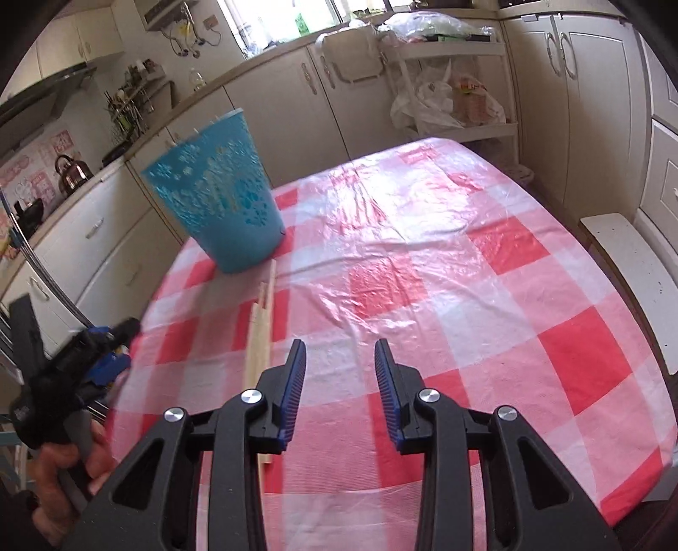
Say whether the point at x=283, y=456 sits closer to the lens than the point at x=415, y=209 does.
Options: No | Yes
Answer:
Yes
delta depth the point at x=395, y=263 vs the point at x=241, y=410?
Options: 14.3 cm | 4.7 cm | 2.7 cm | 8.2 cm
Answer:
14.3 cm
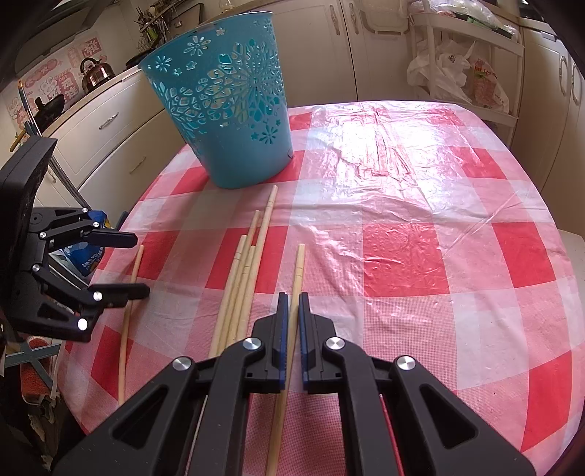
Say whether the point at x=443, y=294 sits closer to the lens than the point at x=286, y=71 does.
Options: No | Yes
Answer:
Yes
